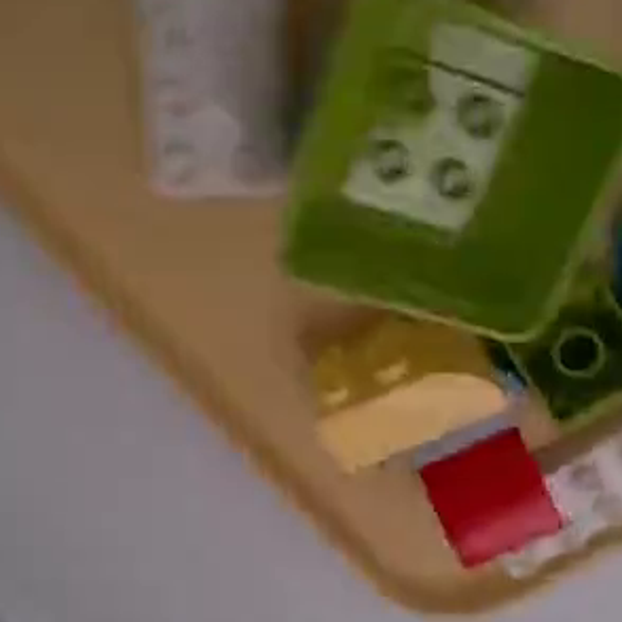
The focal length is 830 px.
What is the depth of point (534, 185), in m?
0.18
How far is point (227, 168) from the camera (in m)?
0.21
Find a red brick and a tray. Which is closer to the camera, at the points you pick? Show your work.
Red brick: at (491, 496), depth ≈ 23.9 cm
Tray: at (100, 235), depth ≈ 21.6 cm
Depths: 21.6 < 23.9
Closer: tray
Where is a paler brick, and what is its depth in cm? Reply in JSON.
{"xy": [417, 419], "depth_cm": 21.7}
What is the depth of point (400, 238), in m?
0.19
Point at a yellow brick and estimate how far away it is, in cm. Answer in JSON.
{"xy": [386, 364], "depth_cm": 21.5}
